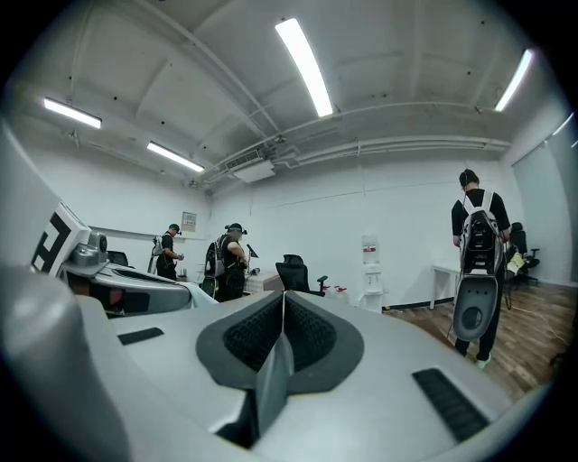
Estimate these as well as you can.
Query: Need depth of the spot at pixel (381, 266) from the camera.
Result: The camera is 6.3ft from the spot at pixel (381, 266).
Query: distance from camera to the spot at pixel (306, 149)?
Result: The camera is 8.0ft from the spot at pixel (306, 149).
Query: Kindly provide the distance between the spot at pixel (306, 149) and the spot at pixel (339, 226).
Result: My estimate is 5.3ft.
